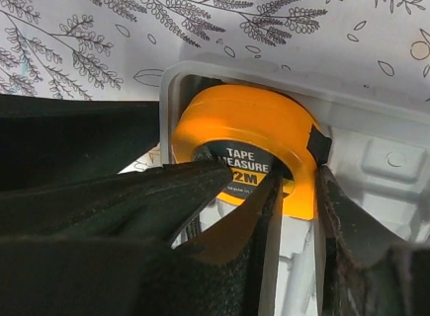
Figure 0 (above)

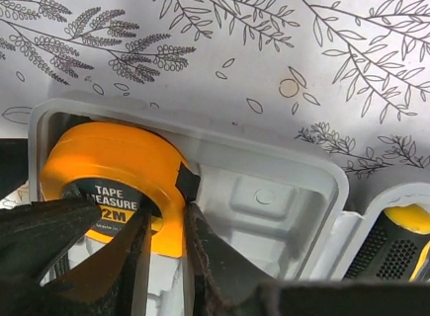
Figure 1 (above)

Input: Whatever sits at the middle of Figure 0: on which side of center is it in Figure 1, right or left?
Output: left
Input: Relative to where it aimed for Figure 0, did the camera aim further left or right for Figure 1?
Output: right
